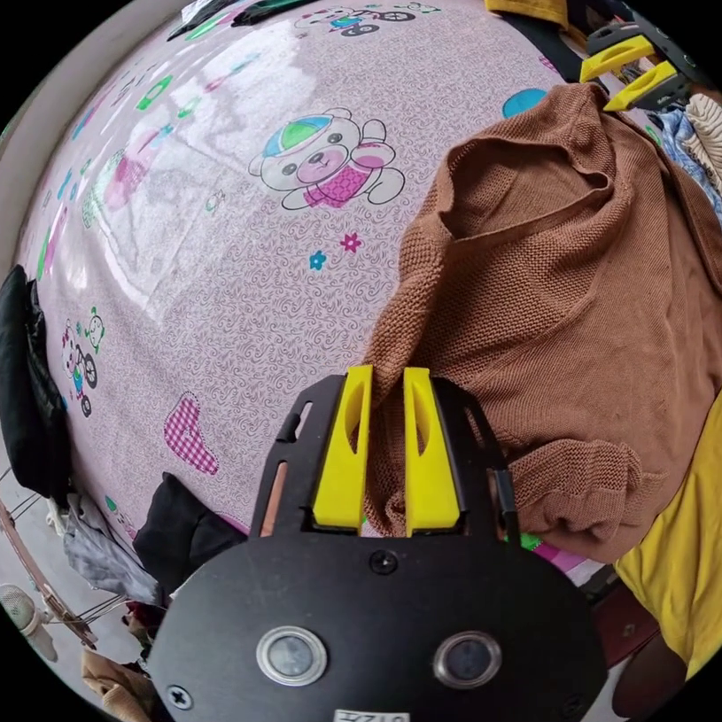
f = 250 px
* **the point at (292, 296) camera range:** 18.8 centimeters
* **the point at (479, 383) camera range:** 17.6 centimeters
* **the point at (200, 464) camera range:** 22.9 centimeters
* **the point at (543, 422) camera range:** 17.1 centimeters
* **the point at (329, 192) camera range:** 17.5 centimeters
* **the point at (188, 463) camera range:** 23.2 centimeters
